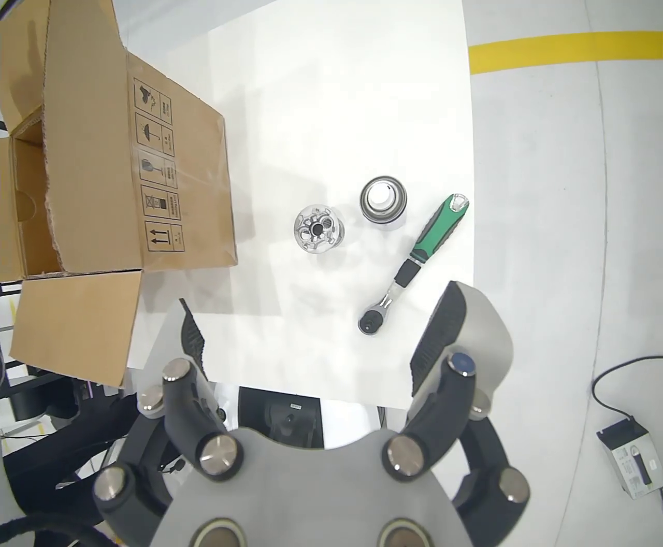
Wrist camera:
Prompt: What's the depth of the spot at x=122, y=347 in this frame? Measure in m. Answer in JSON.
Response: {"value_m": 0.257}

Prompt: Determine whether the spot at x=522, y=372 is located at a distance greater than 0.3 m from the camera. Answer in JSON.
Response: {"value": true}

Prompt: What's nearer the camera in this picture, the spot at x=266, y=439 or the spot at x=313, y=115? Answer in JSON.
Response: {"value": "spot at x=266, y=439"}

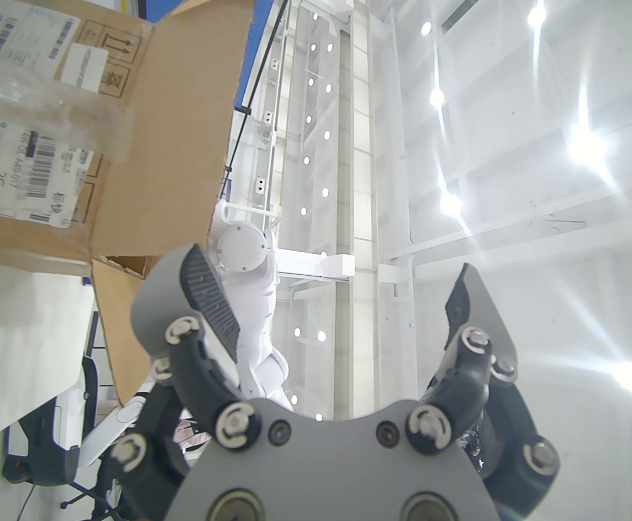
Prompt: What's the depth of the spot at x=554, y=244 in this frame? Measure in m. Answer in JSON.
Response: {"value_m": 2.609}

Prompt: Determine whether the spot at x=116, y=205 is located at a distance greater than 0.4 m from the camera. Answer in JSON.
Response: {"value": false}

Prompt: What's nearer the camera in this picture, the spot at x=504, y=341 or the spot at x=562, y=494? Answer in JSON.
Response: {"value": "spot at x=504, y=341"}

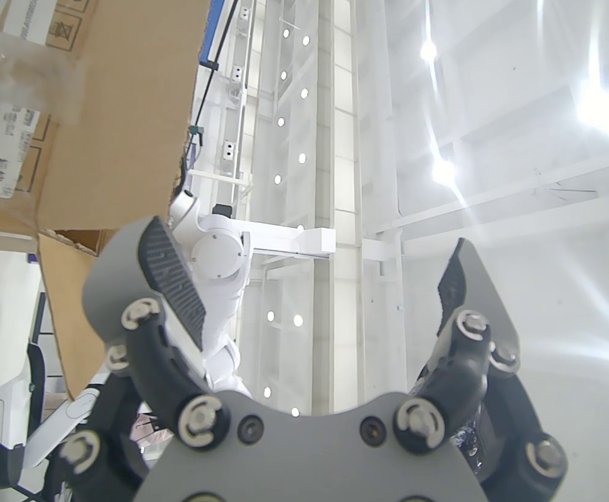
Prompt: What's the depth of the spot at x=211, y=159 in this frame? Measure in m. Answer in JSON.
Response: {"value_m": 5.887}

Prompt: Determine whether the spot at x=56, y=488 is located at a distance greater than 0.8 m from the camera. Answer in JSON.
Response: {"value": true}

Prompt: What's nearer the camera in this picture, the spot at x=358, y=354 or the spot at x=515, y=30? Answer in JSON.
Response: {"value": "spot at x=515, y=30"}

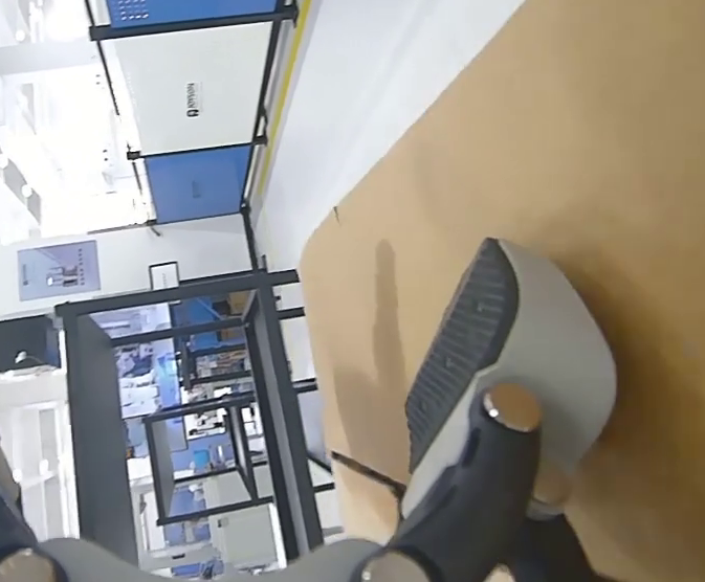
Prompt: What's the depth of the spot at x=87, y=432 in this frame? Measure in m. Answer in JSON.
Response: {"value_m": 0.718}

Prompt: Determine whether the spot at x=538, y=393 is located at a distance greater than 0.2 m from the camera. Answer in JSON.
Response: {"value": false}

